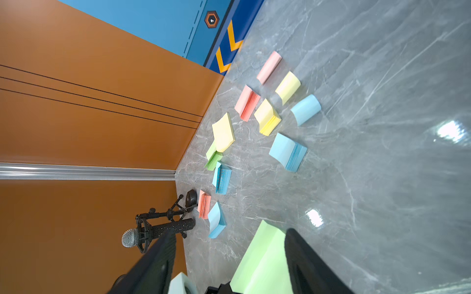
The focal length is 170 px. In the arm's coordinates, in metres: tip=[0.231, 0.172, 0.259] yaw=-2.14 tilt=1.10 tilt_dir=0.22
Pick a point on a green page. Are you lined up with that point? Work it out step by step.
Green page: pixel (262, 274)
Spot straight below the gripper: (371, 206)
Gap right in the image ≈ -0.064 m
Gap up in the image ≈ -0.063 m
Image right, in the arm's axes = (cos(yaw), sin(yaw)) = (cos(-2.14), sin(-2.14)) = (-0.539, -0.842)
Image up, in the arm's axes = (-sin(yaw), cos(yaw)) = (0.842, -0.539)
Move = gap right × image right + gap up × image up = -0.064 × (-0.539, -0.842) + (-0.063) × (0.842, -0.539) = (-0.019, 0.088) m
Goal = tip + move = (0.231, 0.172) + (-0.019, 0.088) = (0.212, 0.260) m
Distance to move = √((-0.019)² + 0.088²) = 0.090 m
Lined up (within 0.02 m)? 0.090 ≥ 0.02, so no
